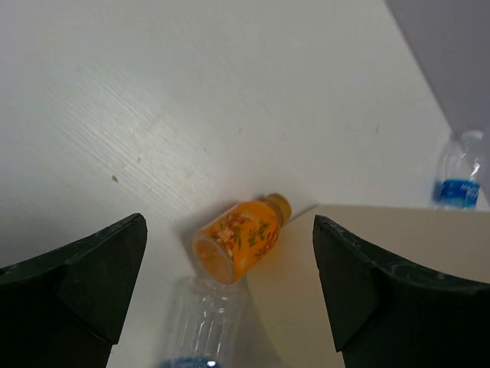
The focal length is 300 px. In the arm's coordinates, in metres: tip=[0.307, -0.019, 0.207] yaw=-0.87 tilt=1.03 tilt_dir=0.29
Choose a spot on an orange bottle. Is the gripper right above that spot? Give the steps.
Orange bottle: pixel (239, 239)
Spot straight below the gripper: (135, 206)
Error right in the image ≈ 0.080 m
Error up in the image ≈ -0.031 m
Image right, in the arm's axes = (cos(yaw), sin(yaw)) = (cos(-0.87), sin(-0.87)) = (0.645, -0.764)
Image up, in the arm's axes = (-sin(yaw), cos(yaw)) = (0.764, 0.645)
Move = error right × image right + error up × image up = 0.080 × (0.645, -0.764) + (-0.031) × (0.764, 0.645) = (0.028, -0.081) m
New position = tip + move = (0.307, -0.019) + (0.028, -0.081) = (0.335, -0.100) m
Distance to move = √(0.028² + (-0.081)²) = 0.086 m
Lined up (within 0.02 m)? 0.086 ≥ 0.02, so no
